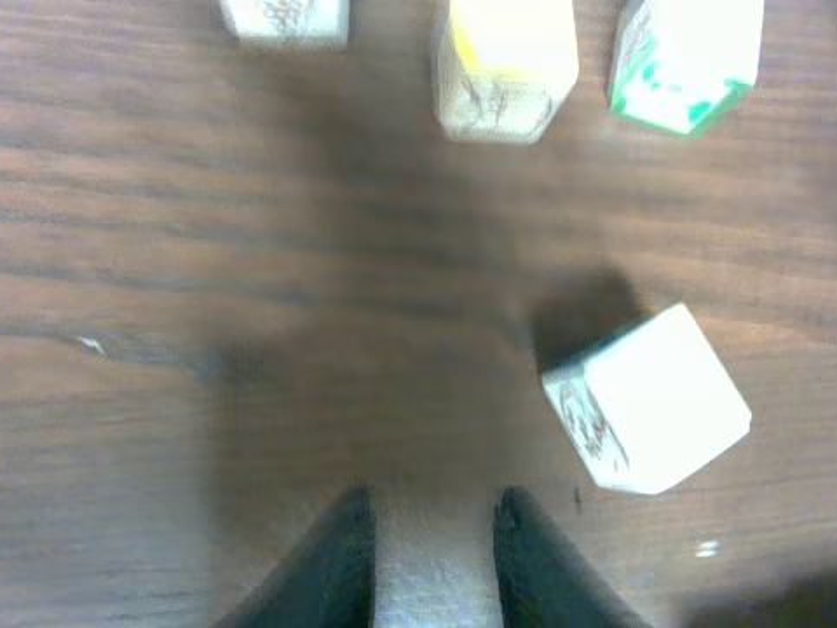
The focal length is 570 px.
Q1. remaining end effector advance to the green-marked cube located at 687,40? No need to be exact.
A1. 0.10 m.

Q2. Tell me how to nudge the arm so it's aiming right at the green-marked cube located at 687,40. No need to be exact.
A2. Right: 0.07 m, then up: 0.07 m.

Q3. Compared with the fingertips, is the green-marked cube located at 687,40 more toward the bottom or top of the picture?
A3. Top.

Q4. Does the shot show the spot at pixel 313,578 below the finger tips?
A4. Yes.

